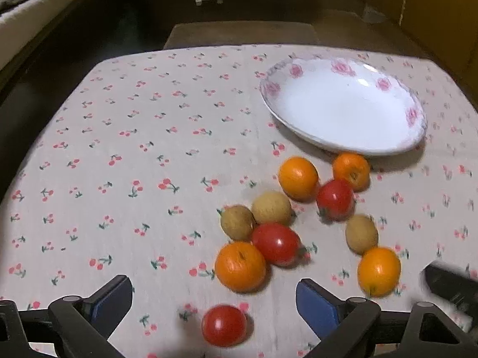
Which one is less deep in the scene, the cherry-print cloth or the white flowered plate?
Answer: the cherry-print cloth
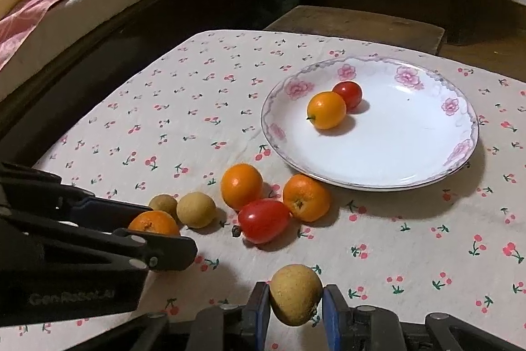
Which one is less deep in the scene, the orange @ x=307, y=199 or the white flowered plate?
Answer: the orange
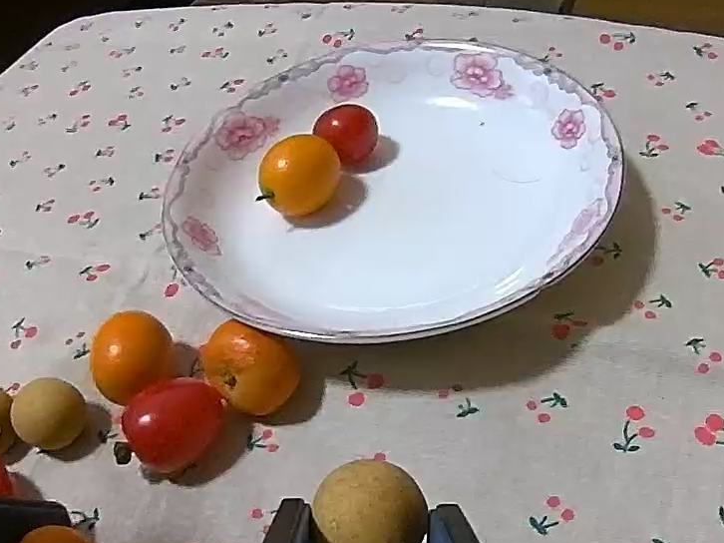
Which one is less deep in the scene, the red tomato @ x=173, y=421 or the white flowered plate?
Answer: the red tomato
